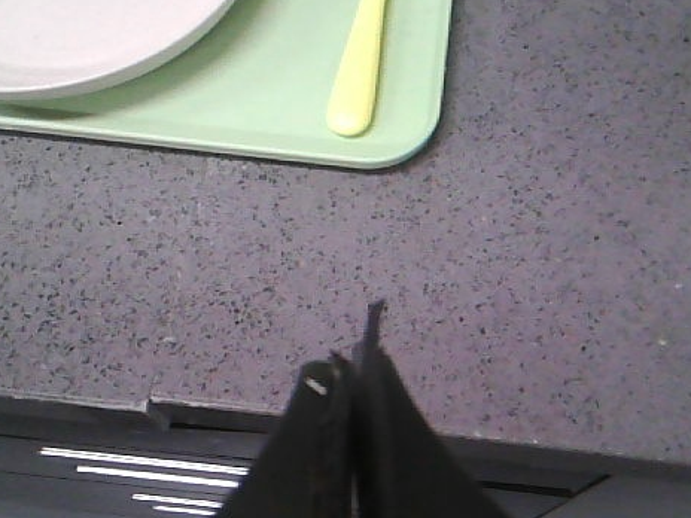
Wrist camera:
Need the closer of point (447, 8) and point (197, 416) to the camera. Point (197, 416).
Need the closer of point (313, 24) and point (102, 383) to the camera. Point (102, 383).
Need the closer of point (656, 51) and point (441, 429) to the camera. Point (441, 429).
